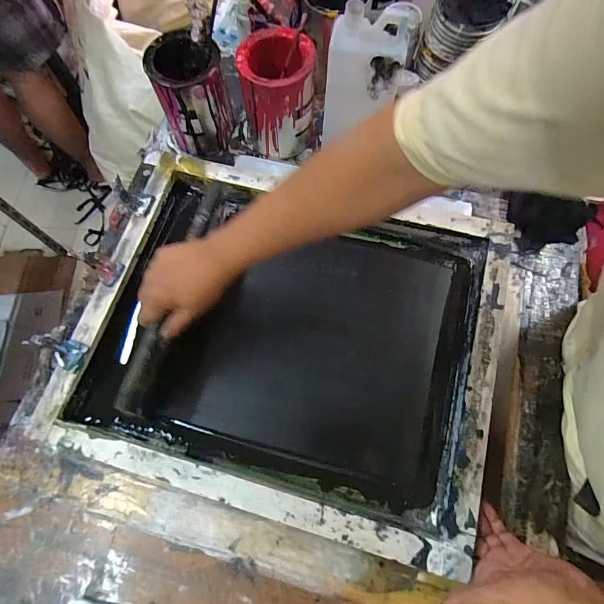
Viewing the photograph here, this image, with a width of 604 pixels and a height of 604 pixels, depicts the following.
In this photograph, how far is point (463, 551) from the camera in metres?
0.404

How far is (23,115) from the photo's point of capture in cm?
139.1

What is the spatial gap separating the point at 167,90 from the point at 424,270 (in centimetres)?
46.1

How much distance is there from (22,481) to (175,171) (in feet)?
1.601

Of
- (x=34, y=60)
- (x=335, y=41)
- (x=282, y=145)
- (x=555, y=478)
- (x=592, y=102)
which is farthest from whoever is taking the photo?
(x=34, y=60)

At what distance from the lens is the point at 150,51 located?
20.01 inches

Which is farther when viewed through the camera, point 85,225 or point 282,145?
point 85,225

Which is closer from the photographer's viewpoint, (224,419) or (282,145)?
(224,419)

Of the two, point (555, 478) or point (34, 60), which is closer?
point (555, 478)

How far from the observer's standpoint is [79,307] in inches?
21.91

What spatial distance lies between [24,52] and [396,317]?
1.306m

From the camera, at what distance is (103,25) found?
997 mm

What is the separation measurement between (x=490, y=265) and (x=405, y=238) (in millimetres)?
127

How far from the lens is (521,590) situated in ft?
1.121

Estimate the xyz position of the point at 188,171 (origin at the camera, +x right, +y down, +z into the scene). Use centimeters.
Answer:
(-18.1, -20.7, 58.0)

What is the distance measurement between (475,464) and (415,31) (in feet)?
2.144

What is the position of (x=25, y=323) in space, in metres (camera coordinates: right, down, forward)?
(-1.072, 0.083, 1.413)

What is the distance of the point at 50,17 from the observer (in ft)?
3.528

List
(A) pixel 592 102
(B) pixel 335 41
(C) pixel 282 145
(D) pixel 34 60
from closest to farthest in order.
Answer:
1. (A) pixel 592 102
2. (B) pixel 335 41
3. (C) pixel 282 145
4. (D) pixel 34 60

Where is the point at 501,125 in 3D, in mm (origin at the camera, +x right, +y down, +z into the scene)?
(123, -109, 225)

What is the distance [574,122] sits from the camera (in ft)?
0.640

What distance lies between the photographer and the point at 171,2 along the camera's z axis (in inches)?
64.78

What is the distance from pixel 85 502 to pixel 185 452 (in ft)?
0.478
